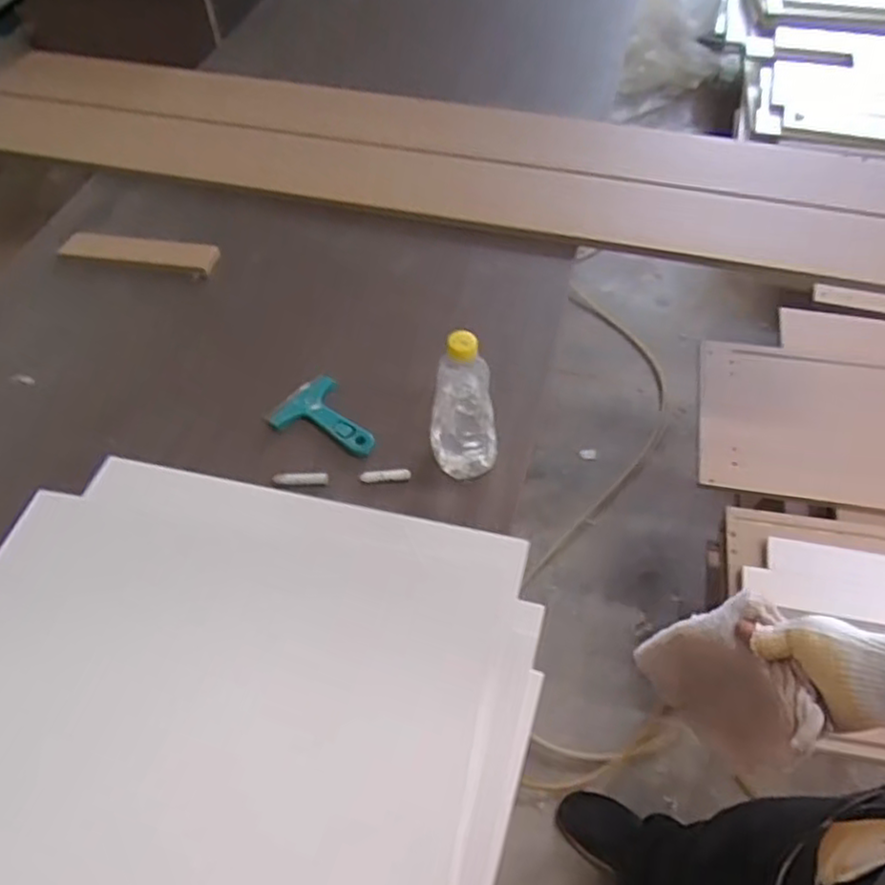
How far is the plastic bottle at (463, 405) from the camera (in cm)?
78.9
